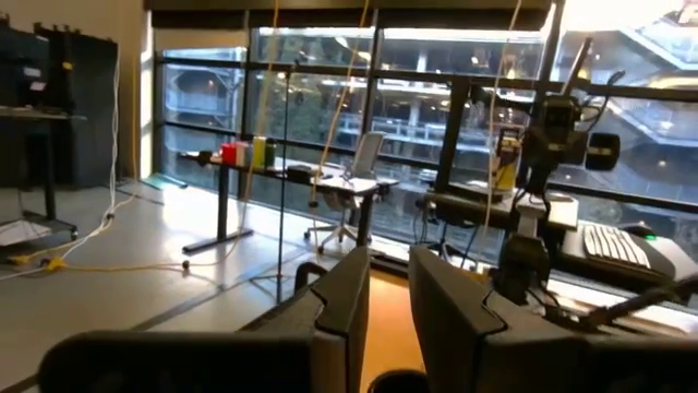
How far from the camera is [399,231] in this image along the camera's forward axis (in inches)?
140.45

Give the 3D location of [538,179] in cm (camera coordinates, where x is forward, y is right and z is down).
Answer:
(68.7, 36.4, -4.0)

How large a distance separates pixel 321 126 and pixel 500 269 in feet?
10.267

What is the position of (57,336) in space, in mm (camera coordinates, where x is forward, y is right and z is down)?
(1655, -1398, 647)

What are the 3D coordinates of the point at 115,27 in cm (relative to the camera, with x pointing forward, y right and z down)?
(377.2, -256.3, -186.0)

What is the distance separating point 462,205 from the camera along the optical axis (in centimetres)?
114.1

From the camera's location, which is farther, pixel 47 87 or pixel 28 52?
pixel 47 87

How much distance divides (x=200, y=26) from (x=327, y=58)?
160.0 cm

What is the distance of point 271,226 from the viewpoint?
356.0 cm

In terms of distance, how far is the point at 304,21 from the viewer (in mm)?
3533

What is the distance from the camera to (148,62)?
4160 millimetres

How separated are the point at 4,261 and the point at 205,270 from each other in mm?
1183

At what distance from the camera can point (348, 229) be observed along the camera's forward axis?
10.763ft

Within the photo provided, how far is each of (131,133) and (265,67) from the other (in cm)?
181.7

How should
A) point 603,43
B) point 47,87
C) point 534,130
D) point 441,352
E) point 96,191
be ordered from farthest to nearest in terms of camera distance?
point 96,191, point 603,43, point 47,87, point 534,130, point 441,352

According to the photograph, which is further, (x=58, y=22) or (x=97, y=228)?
(x=58, y=22)

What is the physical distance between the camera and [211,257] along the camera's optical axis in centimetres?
274.0

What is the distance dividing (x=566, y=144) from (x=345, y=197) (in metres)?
1.664

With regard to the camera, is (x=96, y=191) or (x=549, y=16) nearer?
(x=549, y=16)

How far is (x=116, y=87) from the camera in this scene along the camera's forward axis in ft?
12.468

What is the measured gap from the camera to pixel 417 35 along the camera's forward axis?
331.0 centimetres

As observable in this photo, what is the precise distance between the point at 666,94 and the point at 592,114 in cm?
296.6

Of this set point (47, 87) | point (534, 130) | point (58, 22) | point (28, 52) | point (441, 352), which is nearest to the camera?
point (441, 352)
